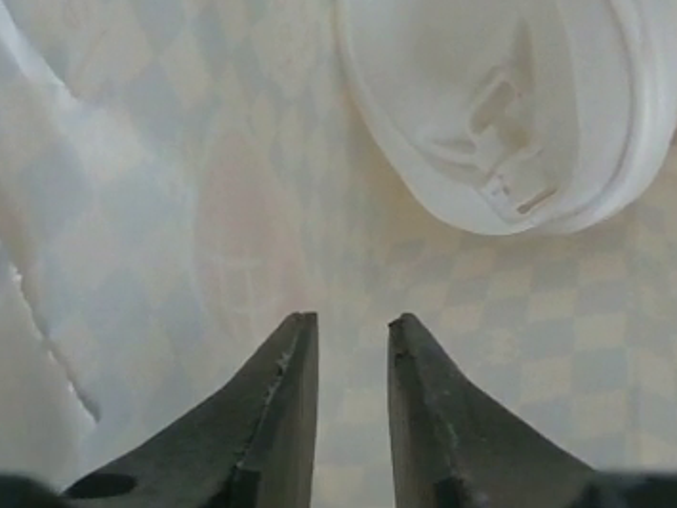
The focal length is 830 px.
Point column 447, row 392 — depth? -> 0.103 meters.
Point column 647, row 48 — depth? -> 0.171 meters.
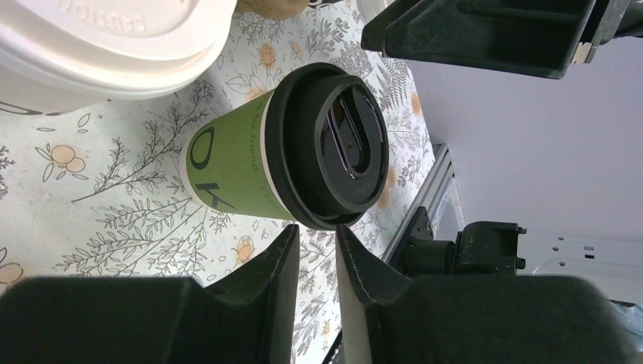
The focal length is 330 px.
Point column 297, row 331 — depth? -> 0.298 meters.
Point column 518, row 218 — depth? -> 0.715 meters.
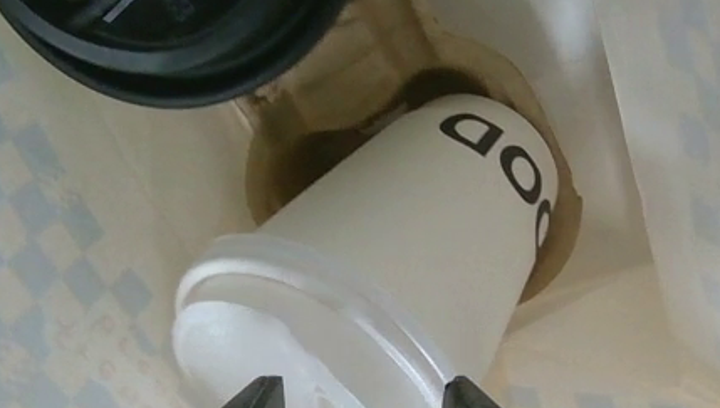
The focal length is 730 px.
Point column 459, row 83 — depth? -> 0.280 meters.
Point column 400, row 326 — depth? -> 0.171 meters.
